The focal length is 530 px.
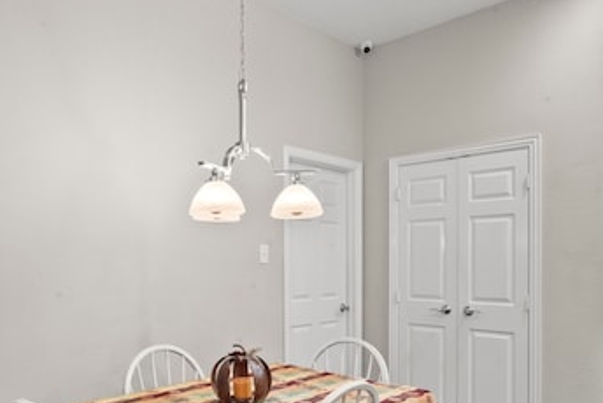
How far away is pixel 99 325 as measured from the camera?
2.50m

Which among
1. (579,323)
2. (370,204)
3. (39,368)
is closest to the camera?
(39,368)

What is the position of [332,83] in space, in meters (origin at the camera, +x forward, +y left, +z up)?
(4.17, -0.21, 0.87)

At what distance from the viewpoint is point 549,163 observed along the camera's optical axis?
11.6 ft

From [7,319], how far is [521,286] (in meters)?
3.01

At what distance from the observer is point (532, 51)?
368cm

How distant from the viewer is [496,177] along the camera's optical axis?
374 centimetres

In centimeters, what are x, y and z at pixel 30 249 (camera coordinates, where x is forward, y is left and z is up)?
(228, 123, -22)

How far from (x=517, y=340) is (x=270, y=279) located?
163 cm

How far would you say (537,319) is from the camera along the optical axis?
347 centimetres

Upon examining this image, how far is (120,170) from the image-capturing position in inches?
106

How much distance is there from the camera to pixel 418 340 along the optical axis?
156 inches

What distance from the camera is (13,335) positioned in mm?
2178

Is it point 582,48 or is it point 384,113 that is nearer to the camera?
point 582,48

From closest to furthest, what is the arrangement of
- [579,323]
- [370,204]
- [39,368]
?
[39,368] < [579,323] < [370,204]

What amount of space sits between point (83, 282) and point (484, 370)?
8.76 feet

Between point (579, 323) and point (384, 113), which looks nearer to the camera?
point (579, 323)

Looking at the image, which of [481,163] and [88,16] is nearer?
[88,16]

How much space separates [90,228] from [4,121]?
61 cm

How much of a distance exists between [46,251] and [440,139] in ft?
9.18

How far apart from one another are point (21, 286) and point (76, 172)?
601mm

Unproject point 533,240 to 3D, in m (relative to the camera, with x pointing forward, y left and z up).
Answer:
(3.54, -1.44, -0.27)

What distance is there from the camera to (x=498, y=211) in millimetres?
3702
